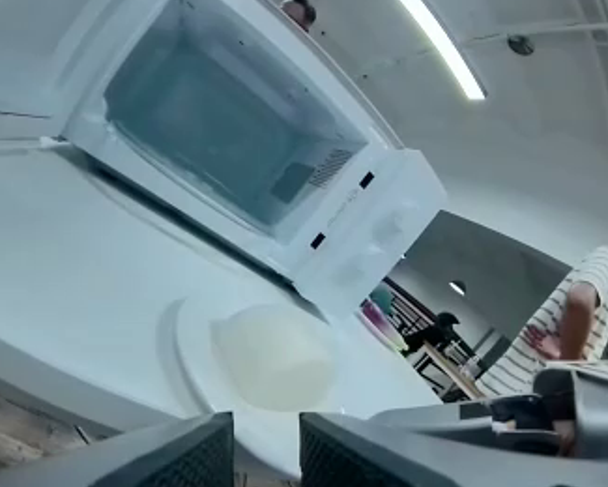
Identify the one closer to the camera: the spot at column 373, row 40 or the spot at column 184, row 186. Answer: The spot at column 184, row 186.
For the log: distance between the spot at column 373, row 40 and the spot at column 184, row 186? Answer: Approx. 176.9 inches.
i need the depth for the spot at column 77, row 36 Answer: Approx. 6.0 inches.
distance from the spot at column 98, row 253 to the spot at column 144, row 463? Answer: Approx. 5.5 inches.
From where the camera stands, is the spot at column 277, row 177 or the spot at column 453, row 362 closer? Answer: The spot at column 277, row 177.
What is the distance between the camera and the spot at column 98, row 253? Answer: Approx. 5.9 inches.
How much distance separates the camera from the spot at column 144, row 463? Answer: Approx. 2.2 inches.
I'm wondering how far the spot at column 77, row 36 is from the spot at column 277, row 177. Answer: Approx. 15.4 inches.
